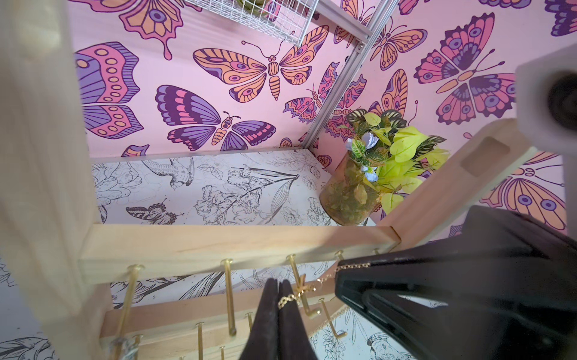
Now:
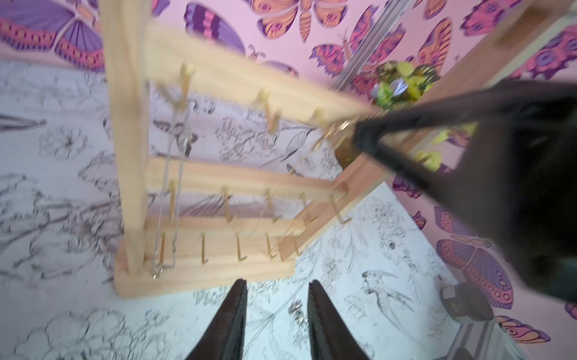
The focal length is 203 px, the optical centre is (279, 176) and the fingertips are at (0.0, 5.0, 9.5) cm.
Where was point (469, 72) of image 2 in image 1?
[443, 186]
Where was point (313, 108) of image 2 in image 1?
[284, 256]
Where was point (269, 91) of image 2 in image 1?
[232, 260]
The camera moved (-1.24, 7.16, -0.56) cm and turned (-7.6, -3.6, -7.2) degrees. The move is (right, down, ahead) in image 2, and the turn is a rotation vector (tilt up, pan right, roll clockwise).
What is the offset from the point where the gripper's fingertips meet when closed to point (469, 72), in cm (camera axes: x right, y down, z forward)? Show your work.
In image 1: (443, 186)
Lens distortion: small
Without the rotation = (443, 186) rotated by (7.6, 3.6, 7.2) degrees = (463, 181)
Parallax in y = 181 - 72 = 109 px
Pixels from centre = 181 - 176 = 5 px
Depth = (focal length · move down - pixels from centre · move ahead) / parallax = (203 · 7.16 - 5 · (-0.56)) / 109 = (1453.48 - (-2.8)) / 109 = 1456.28 / 109 = 13.4 cm
Right of the camera ≈ 12.7 cm
Down from the camera ≈ -6.4 cm
From the fingertips = (right, down, depth) - fingertips = (12.7, -6.4, 13.4) - (0.0, 5.0, 9.5) = (12.7, -11.4, 3.9) cm
Is that point where the fingertips would close? no
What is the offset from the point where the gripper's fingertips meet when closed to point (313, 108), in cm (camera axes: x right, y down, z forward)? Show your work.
In image 1: (284, 256)
Lens distortion: small
Without the rotation = (284, 256) rotated by (7.6, 3.6, 7.2) degrees = (288, 227)
Parallax in y = 227 - 108 = 119 px
Pixels from centre = 227 - 176 = 51 px
Depth = (focal length · move down - pixels from centre · move ahead) / parallax = (203 · 7.16 - 51 · (-0.56)) / 119 = (1453.48 - (-28.56)) / 119 = 1482.04 / 119 = 12.5 cm
Right of the camera ≈ 2.1 cm
Down from the camera ≈ -3.9 cm
From the fingertips = (right, down, depth) - fingertips = (2.1, -3.9, 12.5) - (0.0, 5.0, 9.5) = (2.1, -8.9, 3.0) cm
Is that point where the fingertips would close? no
